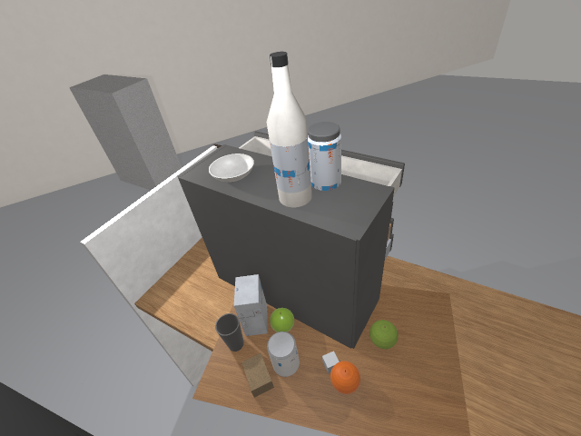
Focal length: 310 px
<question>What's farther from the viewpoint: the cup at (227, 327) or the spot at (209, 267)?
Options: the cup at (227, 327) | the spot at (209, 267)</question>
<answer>the spot at (209, 267)</answer>
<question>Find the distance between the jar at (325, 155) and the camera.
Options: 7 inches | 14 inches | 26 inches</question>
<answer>26 inches</answer>
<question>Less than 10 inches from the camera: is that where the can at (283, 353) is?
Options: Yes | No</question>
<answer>No</answer>
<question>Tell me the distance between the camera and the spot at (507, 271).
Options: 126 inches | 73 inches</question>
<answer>73 inches</answer>
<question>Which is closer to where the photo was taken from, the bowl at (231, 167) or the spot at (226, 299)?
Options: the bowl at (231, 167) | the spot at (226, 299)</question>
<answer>the bowl at (231, 167)</answer>
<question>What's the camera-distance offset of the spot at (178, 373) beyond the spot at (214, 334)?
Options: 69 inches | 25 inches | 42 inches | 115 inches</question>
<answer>25 inches</answer>
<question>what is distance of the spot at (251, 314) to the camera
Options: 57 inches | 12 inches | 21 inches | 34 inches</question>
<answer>34 inches</answer>
